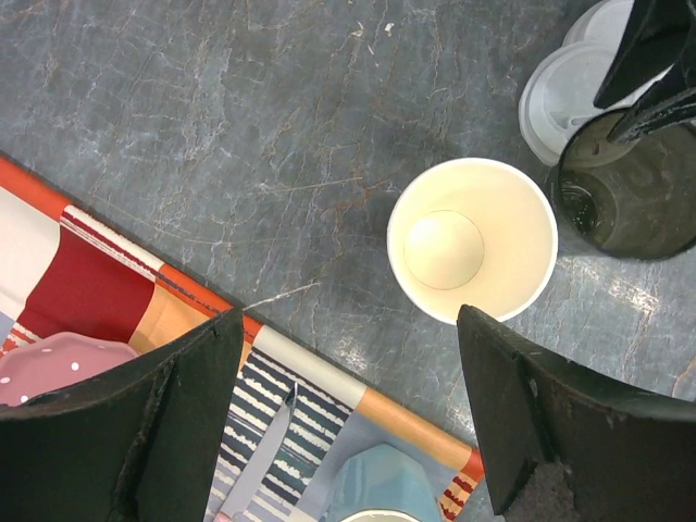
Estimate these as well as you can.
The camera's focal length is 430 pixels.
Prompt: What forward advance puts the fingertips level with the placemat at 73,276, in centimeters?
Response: 13.2 cm

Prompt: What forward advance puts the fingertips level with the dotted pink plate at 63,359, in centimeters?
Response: 7.6 cm

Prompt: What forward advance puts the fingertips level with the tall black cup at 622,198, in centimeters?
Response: 15.2 cm

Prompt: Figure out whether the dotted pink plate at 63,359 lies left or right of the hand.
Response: left

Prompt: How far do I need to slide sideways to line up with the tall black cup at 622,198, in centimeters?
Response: right: 19.9 cm

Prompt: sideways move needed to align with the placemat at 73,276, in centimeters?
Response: left: 22.9 cm

